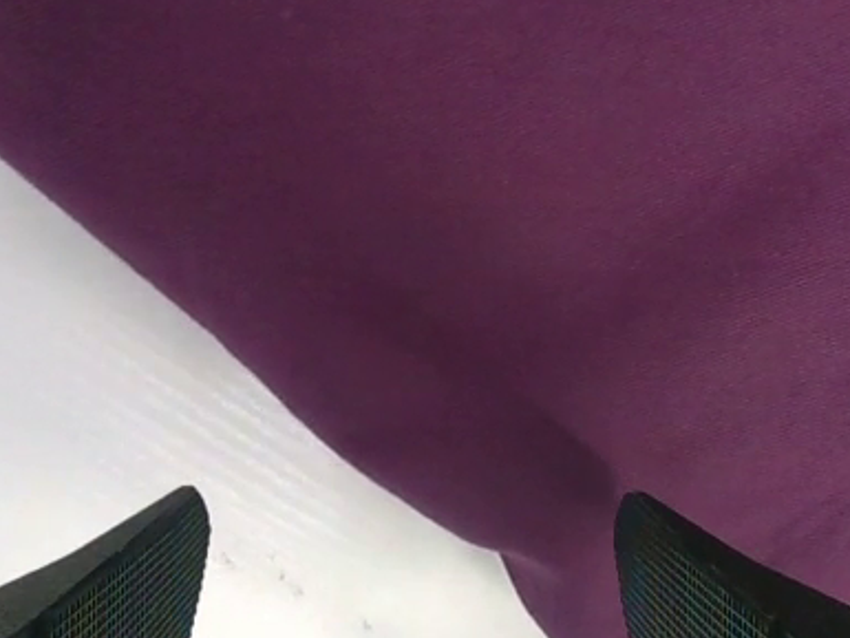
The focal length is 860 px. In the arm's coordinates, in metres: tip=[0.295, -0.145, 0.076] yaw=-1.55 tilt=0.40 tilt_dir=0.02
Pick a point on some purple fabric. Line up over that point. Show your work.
Purple fabric: pixel (586, 184)
Spot straight below the gripper: (411, 446)
Error right in the image ≈ 0.030 m
Error up in the image ≈ 0.051 m
Image right, in the arm's axes = (cos(yaw), sin(yaw)) = (cos(-1.55), sin(-1.55)) = (0.021, -1.000)
Image up, in the arm's axes = (-sin(yaw), cos(yaw)) = (1.000, 0.021)
Move = error right × image right + error up × image up = 0.030 × (0.021, -1.000) + 0.051 × (1.000, 0.021) = (0.052, -0.029) m
Goal = tip + move = (0.295, -0.145) + (0.052, -0.029) = (0.347, -0.174) m
Distance to move = √(0.052² + (-0.029)²) = 0.060 m
Lined up to begin with (within 0.02 m)? 0.060 ≥ 0.02, so no
